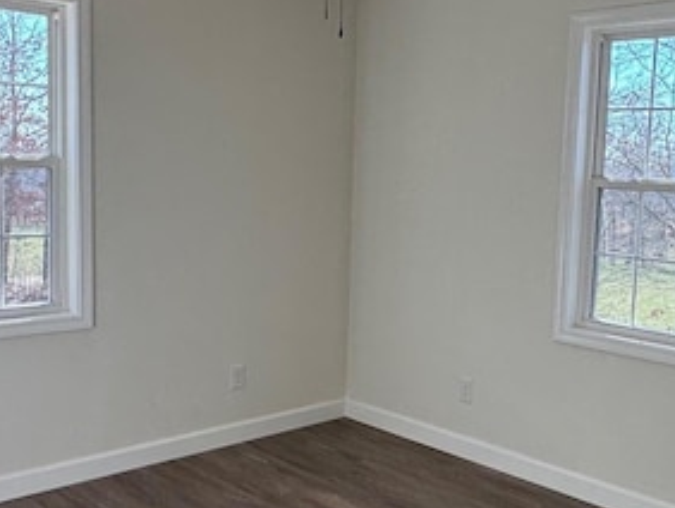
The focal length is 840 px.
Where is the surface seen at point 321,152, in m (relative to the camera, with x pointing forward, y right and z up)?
(4.65, -0.08, 0.55)

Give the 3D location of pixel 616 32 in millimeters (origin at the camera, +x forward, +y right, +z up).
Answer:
(3582, 1213, 961)

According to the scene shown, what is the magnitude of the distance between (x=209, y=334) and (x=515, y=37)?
2090 millimetres

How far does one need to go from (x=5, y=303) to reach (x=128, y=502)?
100cm

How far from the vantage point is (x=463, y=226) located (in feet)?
13.8

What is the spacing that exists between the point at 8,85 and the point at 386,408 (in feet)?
8.18

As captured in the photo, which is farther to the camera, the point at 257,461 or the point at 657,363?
the point at 257,461

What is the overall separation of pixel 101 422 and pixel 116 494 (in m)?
0.38

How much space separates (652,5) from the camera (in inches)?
133

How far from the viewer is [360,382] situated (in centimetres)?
485

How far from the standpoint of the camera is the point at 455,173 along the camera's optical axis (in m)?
4.22

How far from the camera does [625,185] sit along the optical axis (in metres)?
3.58

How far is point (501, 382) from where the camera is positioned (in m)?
4.08

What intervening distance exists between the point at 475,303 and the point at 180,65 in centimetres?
182

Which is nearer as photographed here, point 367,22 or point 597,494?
point 597,494

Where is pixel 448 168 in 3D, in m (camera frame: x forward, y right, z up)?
(4.25, 0.57, 0.43)

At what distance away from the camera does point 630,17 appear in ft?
11.3

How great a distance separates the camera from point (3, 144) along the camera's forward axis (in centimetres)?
368

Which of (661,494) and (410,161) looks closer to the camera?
(661,494)

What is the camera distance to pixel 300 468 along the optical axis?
13.5 ft

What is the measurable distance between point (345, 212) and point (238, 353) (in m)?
1.01
